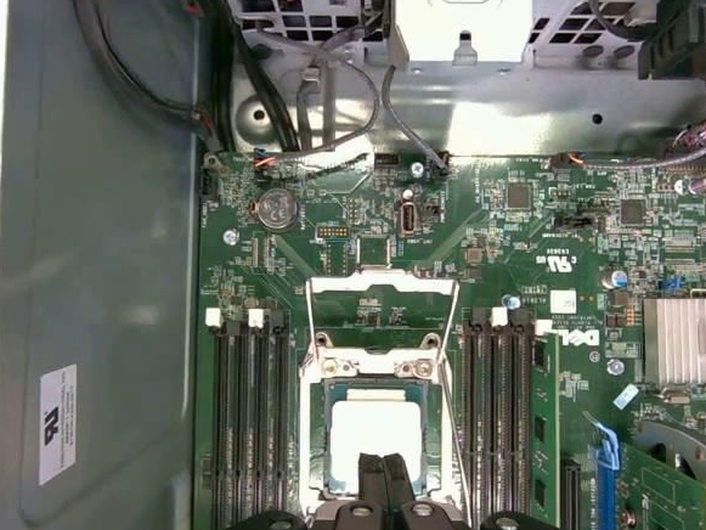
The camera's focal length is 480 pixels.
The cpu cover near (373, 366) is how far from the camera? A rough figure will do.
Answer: About 23 cm.
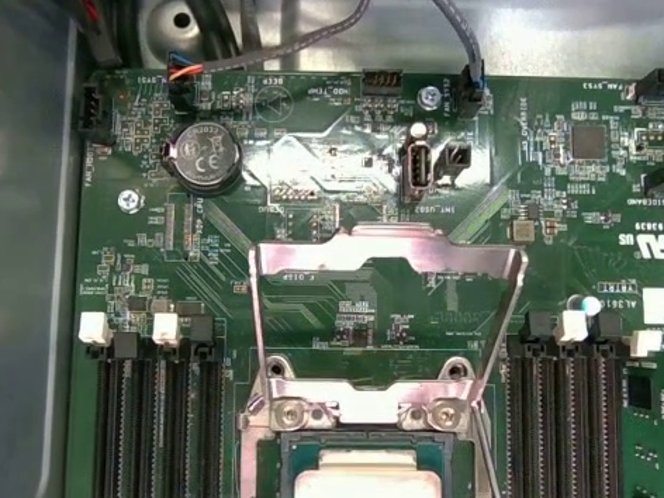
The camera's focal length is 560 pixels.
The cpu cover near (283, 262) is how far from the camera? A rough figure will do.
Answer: About 17 cm.
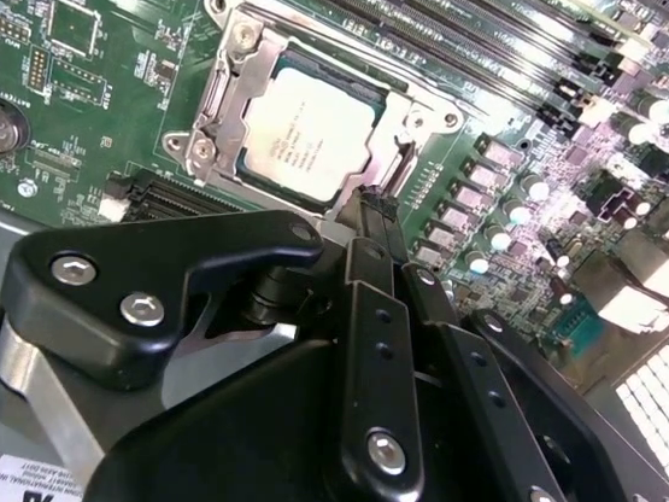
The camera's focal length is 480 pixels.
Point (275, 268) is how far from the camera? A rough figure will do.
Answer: About 11 cm.
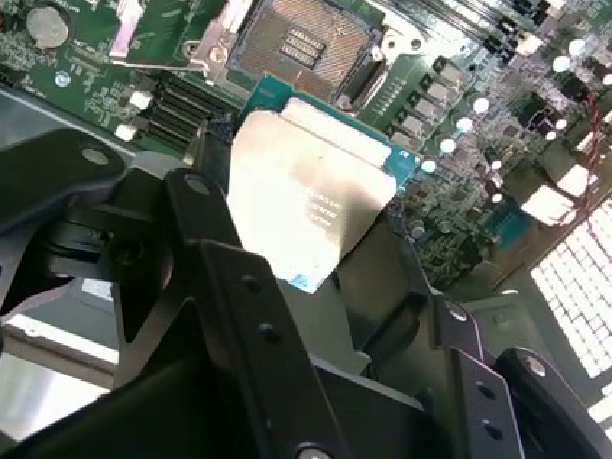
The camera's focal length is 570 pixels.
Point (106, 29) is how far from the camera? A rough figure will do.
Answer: About 27 cm.
